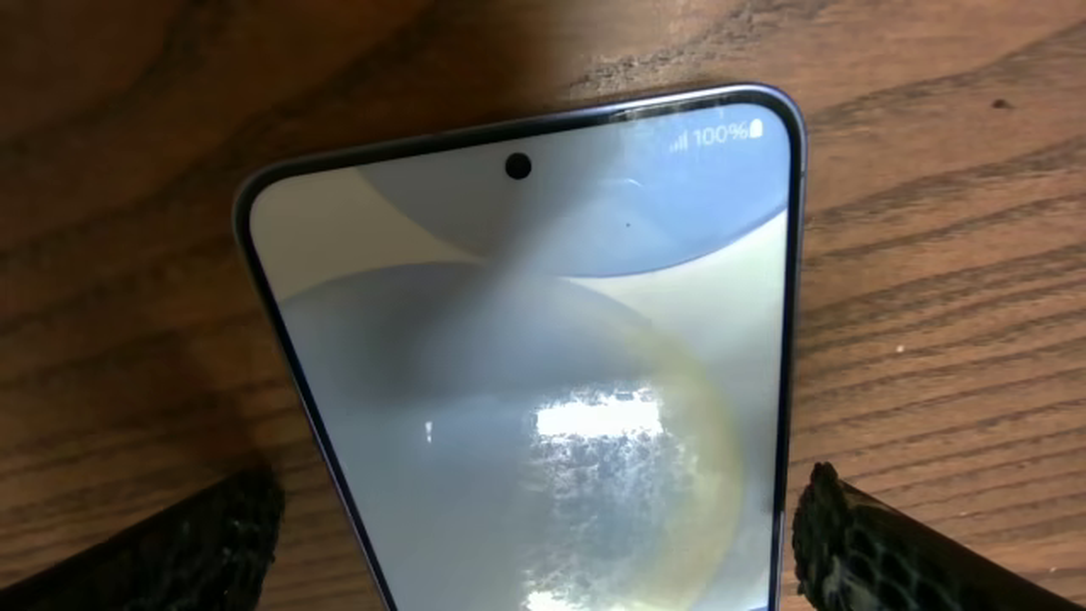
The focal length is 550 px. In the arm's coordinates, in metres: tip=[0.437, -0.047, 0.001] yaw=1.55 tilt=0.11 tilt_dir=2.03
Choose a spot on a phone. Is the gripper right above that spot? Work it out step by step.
Phone: pixel (526, 272)
Going straight down, the gripper lands at: (536, 481)
Error right in the image ≈ -0.002 m
Error up in the image ≈ 0.040 m
Image right, in the arm's axes = (cos(yaw), sin(yaw)) = (cos(1.55), sin(1.55)) = (0.021, 1.000)
Image up, in the arm's axes = (-sin(yaw), cos(yaw)) = (-1.000, 0.021)
Move = error right * image right + error up * image up = -0.002 * (0.021, 1.000) + 0.040 * (-1.000, 0.021) = (-0.040, -0.001) m
Goal = tip + move = (0.437, -0.047) + (-0.040, -0.001) = (0.397, -0.048) m
Distance to move = sqrt((-0.040)^2 + (-0.001)^2) = 0.040 m
Lined up (within 0.02 m)? 0.040 >= 0.02, so no
